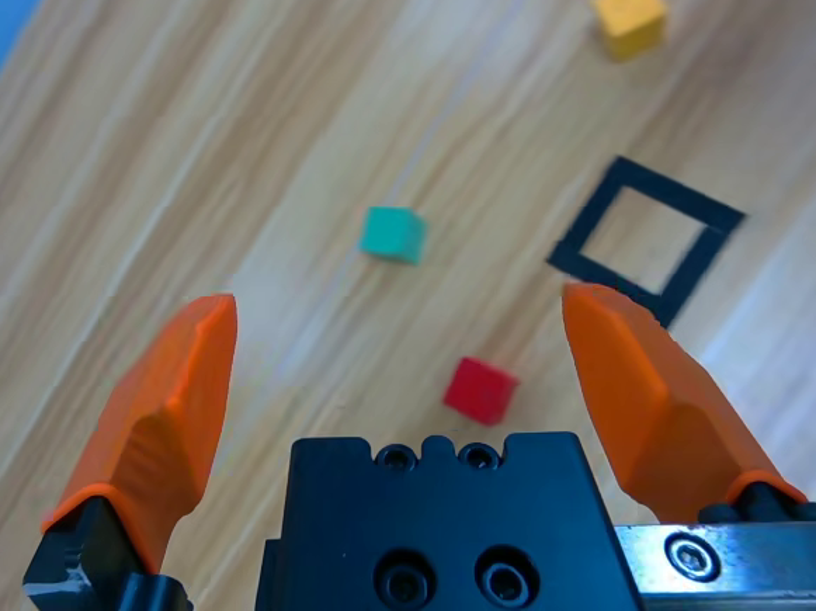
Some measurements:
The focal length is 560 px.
How wide is the green cube near 393,231, so I know how far to open the claw? [mm] Return JSON.
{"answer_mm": 53}
Find the distance between the red cube near 482,389 and the camera. [mm] Return JSON.
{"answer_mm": 407}
Give me the direct distance from the green cube near 393,231 to the red cube near 482,389. [mm] Return JSON.
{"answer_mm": 148}
